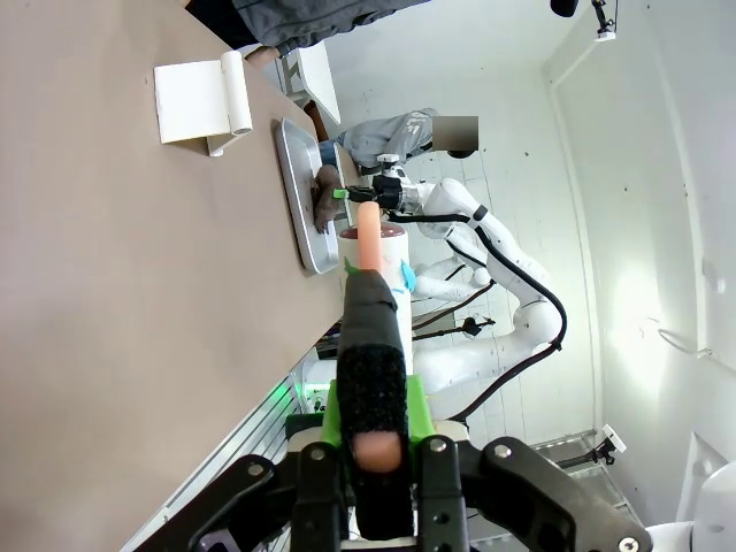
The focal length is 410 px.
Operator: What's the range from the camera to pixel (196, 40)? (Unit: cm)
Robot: 50.8cm
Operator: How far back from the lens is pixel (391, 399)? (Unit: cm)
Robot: 10.7cm
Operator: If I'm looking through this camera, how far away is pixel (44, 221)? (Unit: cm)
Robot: 24.0cm
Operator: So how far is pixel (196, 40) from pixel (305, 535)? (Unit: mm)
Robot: 669mm
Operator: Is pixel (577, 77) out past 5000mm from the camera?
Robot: Nope
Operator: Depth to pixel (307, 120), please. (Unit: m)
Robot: 1.165m
